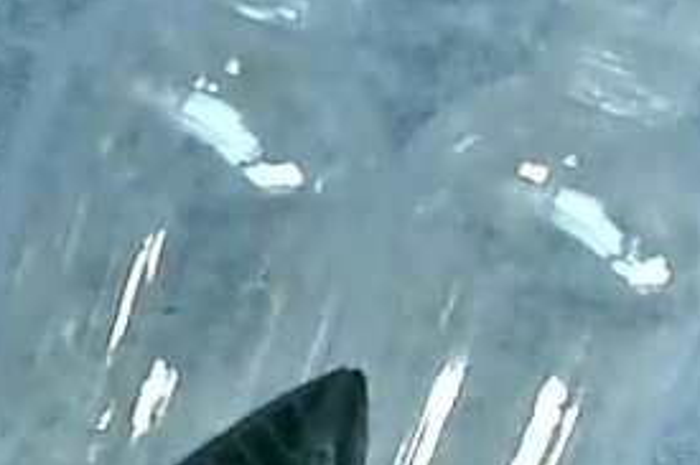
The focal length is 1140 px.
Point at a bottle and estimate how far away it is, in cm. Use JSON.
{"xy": [538, 280], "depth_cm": 15.7}
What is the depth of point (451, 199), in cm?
15.4
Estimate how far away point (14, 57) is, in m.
0.150
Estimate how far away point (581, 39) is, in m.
0.148
